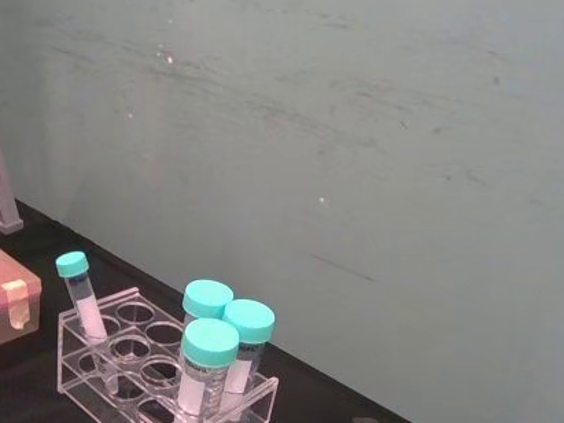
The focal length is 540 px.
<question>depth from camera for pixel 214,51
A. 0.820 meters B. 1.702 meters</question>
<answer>A.</answer>
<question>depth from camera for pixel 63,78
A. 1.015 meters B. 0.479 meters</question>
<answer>A.</answer>
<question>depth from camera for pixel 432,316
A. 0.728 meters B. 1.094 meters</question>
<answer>A.</answer>
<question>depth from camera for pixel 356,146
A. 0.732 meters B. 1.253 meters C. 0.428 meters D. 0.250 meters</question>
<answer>A.</answer>
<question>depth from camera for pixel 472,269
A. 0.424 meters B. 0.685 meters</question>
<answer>B.</answer>
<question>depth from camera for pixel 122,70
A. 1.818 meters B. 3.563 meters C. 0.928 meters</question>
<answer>C.</answer>
